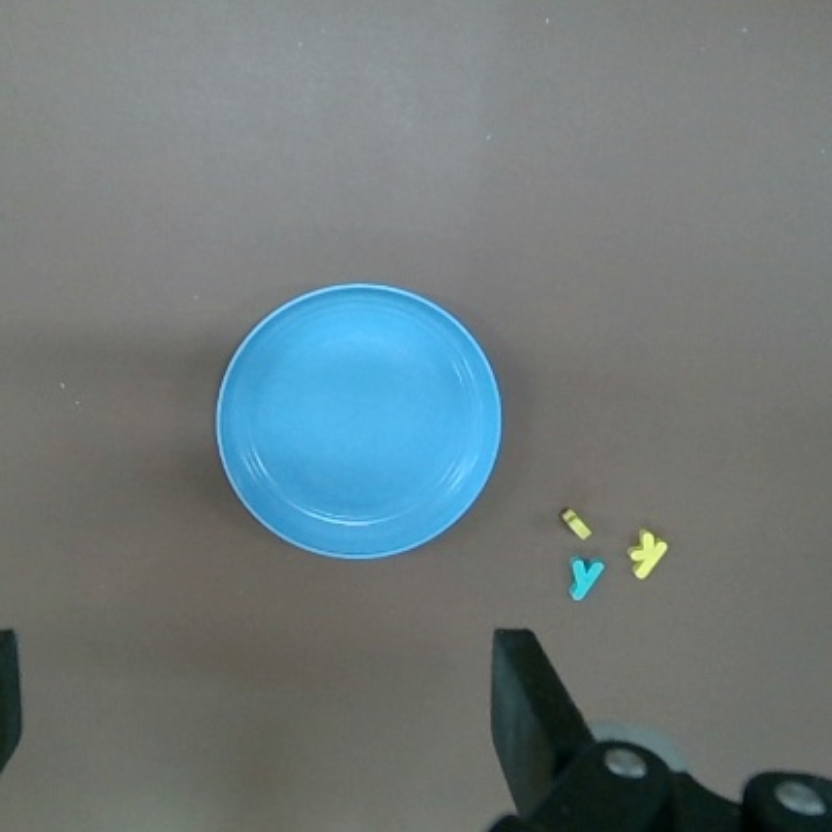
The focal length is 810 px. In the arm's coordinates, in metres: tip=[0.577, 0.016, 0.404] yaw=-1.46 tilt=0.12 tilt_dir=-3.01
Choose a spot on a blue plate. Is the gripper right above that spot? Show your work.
Blue plate: pixel (359, 396)
Where the gripper would land: (291, 316)
Gap right in the image ≈ 0.047 m
Gap up in the image ≈ -0.061 m
Image right, in the arm's axes = (cos(yaw), sin(yaw)) = (cos(-1.46), sin(-1.46)) = (0.111, -0.994)
Image up, in the arm's axes = (-sin(yaw), cos(yaw)) = (0.994, 0.111)
Move = gap right × image right + gap up × image up = 0.047 × (0.111, -0.994) + (-0.061) × (0.994, 0.111) = (-0.055, -0.053) m
Target = tip + move = (0.577, 0.016) + (-0.055, -0.053) = (0.522, -0.037) m
Length of the move = √((-0.055)² + (-0.053)²) = 0.076 m
Lined up (within 0.02 m)? 0.076 ≥ 0.02, so no
